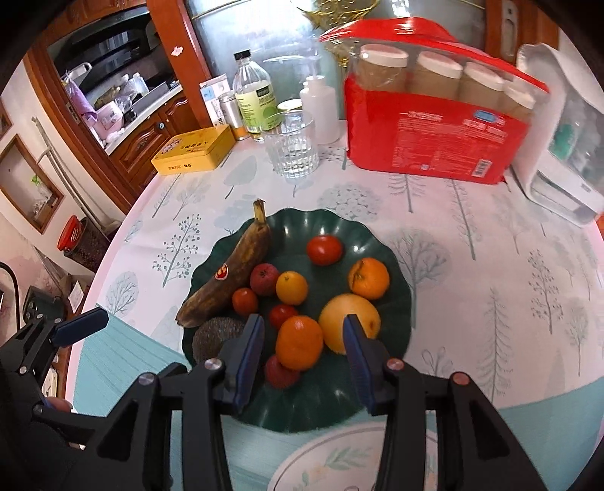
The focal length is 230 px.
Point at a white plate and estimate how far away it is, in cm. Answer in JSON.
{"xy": [359, 442], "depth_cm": 16.3}
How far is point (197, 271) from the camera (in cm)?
25.4
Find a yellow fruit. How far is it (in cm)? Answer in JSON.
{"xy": [292, 287], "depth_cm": 21.3}
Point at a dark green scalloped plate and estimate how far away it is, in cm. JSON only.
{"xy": [324, 399], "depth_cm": 18.0}
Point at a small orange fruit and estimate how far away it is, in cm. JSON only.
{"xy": [298, 346], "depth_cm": 17.0}
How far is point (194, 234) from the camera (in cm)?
32.2
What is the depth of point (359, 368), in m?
0.083
